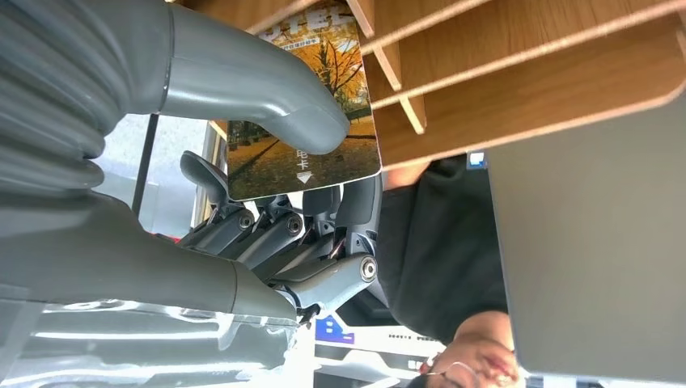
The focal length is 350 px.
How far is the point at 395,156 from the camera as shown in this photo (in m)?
0.166

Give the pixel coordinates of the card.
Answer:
[325,168]

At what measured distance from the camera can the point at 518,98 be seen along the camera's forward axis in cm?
14.4

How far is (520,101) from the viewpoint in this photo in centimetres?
14.3
